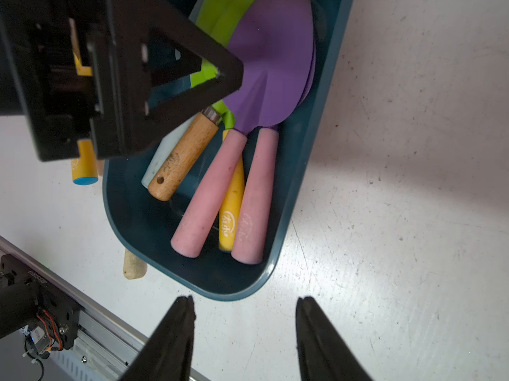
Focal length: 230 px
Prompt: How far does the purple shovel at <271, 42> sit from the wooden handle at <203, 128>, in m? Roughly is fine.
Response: 0.08 m.

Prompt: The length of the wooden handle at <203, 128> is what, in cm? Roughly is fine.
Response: 8 cm.

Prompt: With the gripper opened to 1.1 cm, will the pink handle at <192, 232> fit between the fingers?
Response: No.

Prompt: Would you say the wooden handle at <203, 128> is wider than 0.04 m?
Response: No.

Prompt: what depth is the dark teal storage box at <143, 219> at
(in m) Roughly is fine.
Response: 0.22 m.

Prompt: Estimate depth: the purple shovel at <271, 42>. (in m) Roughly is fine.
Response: 0.19 m.

